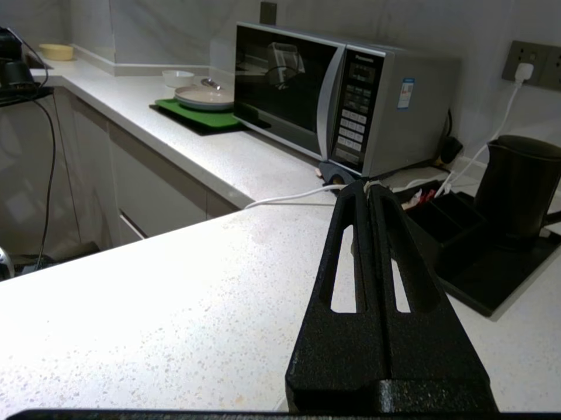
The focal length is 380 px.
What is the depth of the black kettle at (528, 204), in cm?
68.3
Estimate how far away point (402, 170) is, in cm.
99.4
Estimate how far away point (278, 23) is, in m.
1.350
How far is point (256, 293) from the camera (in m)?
0.505
